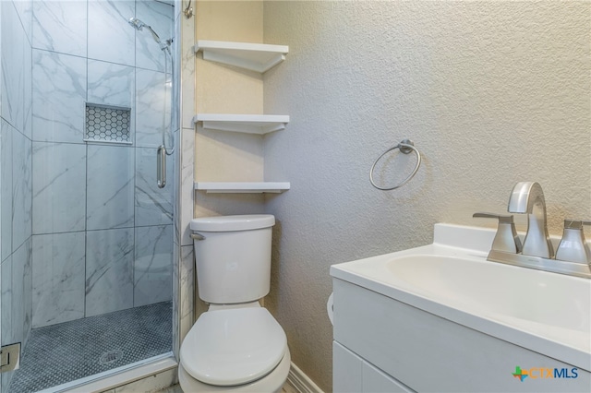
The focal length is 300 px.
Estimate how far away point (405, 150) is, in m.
0.96
